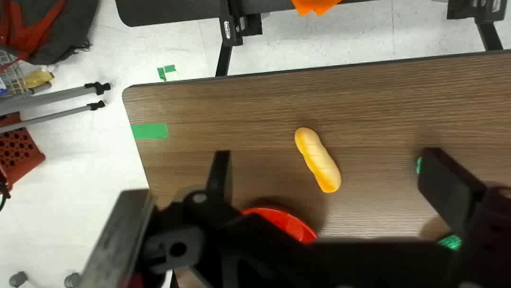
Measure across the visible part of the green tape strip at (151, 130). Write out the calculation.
Real size ~ 5.7 cm
Edges: (132, 132), (168, 130)
Apparent size = sqrt((168 - 132)**2 + (132 - 130)**2) = 36 px
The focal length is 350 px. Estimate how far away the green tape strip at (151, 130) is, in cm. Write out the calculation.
Distance from the camera = focal length * real size / apparent size = 350 * 5.7 / 36 = 55.4 cm
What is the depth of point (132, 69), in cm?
123.5
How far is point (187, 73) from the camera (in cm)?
119.6
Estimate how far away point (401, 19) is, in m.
0.982
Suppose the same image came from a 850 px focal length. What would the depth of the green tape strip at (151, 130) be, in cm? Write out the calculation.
Distance from the camera = focal length * real size / apparent size = 850 * 5.7 / 36 = 134.6 cm
